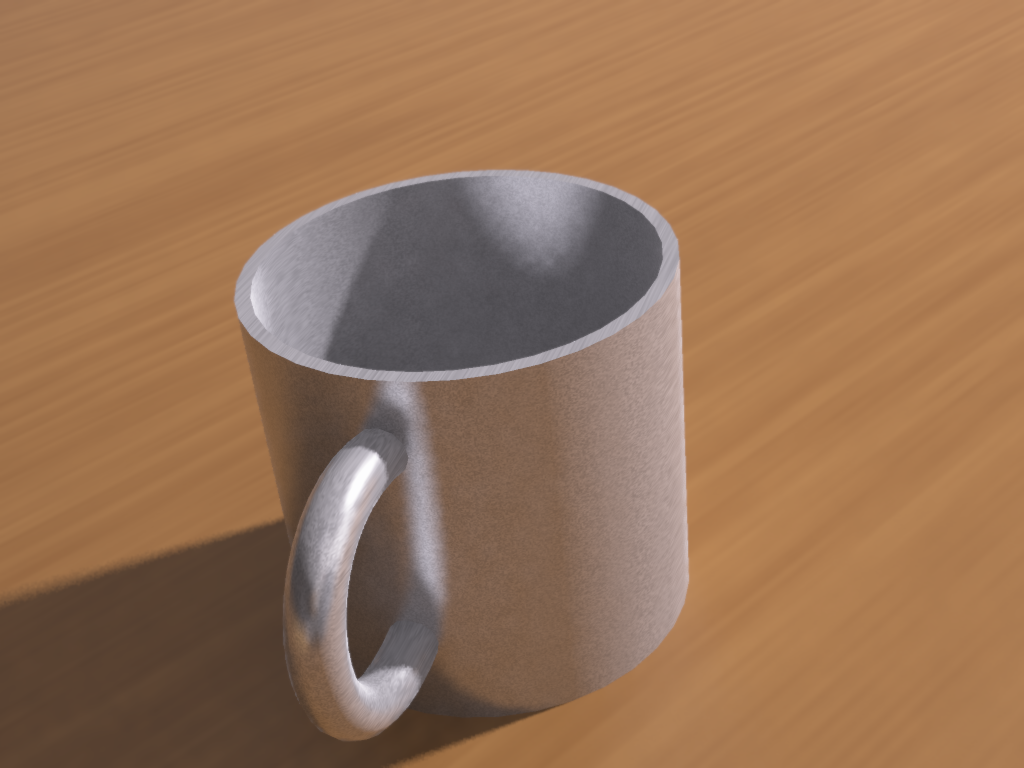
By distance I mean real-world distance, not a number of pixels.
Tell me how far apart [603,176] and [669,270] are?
0.751 ft

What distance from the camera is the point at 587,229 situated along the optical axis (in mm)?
287

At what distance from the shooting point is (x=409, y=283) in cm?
30.1

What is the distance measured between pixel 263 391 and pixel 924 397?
0.17 m

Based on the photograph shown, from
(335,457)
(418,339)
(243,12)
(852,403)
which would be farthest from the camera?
(243,12)

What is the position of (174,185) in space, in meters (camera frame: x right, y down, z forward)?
(-0.123, -0.072, 0.498)

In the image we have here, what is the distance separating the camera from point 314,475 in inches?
9.67

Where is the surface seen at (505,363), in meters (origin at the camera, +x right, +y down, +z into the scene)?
(-0.001, -0.003, 0.226)

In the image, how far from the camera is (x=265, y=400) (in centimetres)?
24.9

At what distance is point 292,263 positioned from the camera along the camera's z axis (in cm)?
27.8

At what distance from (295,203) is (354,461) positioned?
0.27 m

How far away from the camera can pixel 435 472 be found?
0.765ft

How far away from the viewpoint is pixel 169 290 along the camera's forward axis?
16.87 inches

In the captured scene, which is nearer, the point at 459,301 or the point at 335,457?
the point at 335,457

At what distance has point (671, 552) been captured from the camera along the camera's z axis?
271 millimetres

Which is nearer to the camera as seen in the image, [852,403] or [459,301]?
[459,301]

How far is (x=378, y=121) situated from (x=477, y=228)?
25.0 centimetres
